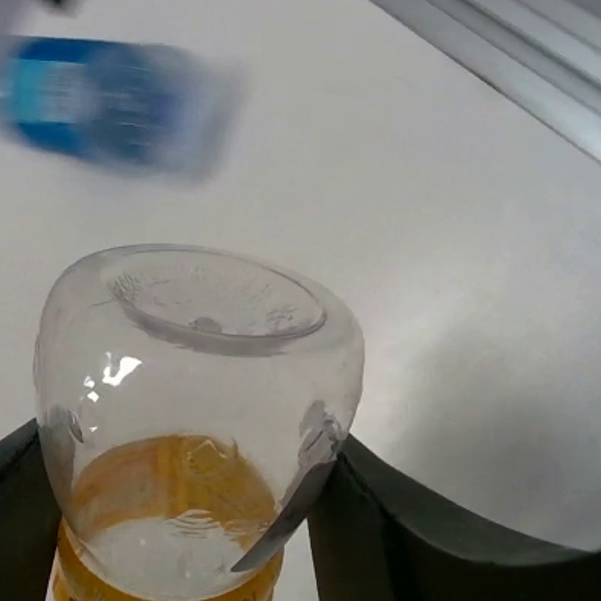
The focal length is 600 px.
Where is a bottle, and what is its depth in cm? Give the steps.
Pixel: (127, 105)
Edge pixels: (72, 154), (83, 39)
Apparent span = √((83 − 72)² + (154 − 39)²) = 116 px
Physical span ≈ 6.4 cm
Distance from the camera = focal length × physical span ÷ apparent span = 600 × 6.4 ÷ 116 = 33.1 cm
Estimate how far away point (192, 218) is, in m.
0.347
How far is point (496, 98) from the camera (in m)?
0.261
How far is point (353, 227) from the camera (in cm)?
29.3
